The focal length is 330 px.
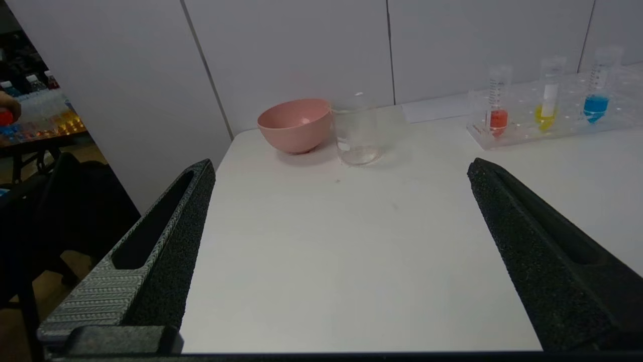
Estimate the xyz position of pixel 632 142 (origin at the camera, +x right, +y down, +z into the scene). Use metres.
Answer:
(0.448, -0.051, 0.458)

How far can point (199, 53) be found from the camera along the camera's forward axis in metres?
0.70

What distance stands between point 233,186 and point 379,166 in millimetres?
256

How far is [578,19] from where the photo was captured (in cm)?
63.8

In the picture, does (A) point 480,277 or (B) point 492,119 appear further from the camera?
(B) point 492,119

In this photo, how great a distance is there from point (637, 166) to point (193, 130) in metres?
0.84

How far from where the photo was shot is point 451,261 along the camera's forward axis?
360 millimetres

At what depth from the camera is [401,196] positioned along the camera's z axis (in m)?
0.46

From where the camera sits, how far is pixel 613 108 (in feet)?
1.68

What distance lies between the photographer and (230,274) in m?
0.41

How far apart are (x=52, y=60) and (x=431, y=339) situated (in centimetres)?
93.7

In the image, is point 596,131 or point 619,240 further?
point 596,131

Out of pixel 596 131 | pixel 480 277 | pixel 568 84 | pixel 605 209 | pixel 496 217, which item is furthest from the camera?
pixel 568 84

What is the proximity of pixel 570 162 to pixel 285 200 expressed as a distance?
415 millimetres

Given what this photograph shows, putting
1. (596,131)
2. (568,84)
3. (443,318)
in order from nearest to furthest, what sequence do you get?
(443,318) < (596,131) < (568,84)

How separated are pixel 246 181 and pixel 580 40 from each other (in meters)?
0.73

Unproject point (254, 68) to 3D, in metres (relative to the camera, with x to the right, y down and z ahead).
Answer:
(-0.140, -0.244, 0.715)

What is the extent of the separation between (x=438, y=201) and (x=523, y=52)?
1.524 ft

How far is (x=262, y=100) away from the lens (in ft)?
2.48

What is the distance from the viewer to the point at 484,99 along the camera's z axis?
2.094ft

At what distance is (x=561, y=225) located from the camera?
0.273 ft

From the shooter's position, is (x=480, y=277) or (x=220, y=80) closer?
(x=480, y=277)

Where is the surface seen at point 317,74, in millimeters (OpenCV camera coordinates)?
(-1, -231, 719)
